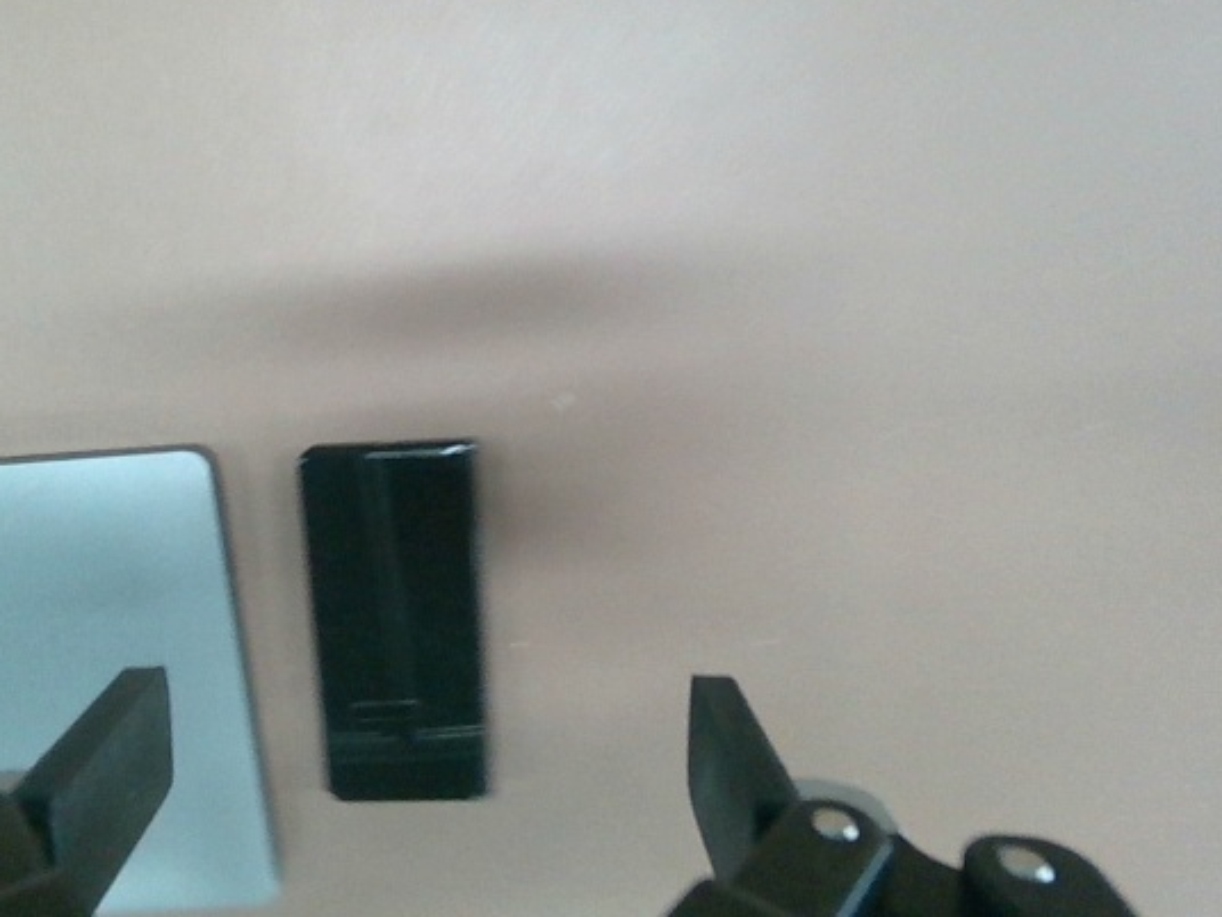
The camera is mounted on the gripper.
From this vantage point, how far off is the phone located at <427, 719>? I need it in inches. Number only.
=> 14.6
How wide do my fingers need to spread to hold the phone located at <427, 719>? I need it in inches. Number only.
=> 2.7
